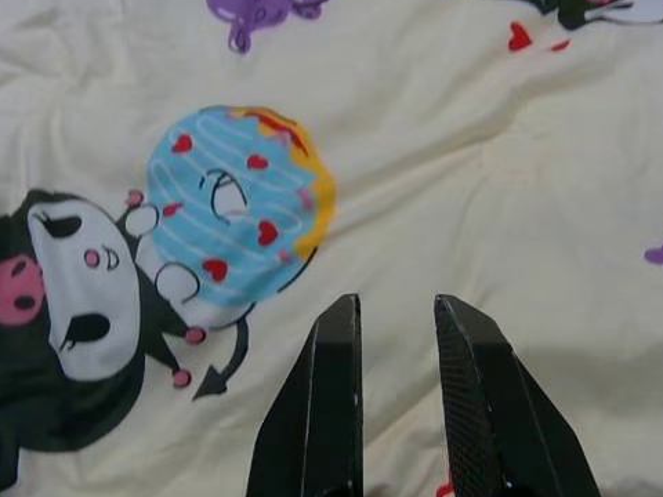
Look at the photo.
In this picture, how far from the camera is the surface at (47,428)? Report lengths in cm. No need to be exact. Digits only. 32
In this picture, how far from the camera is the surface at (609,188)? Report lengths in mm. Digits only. 337
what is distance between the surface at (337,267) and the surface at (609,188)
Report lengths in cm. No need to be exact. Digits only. 17
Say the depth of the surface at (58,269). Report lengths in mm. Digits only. 335
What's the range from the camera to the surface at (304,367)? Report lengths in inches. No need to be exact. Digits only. 3
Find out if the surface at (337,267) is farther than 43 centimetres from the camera no
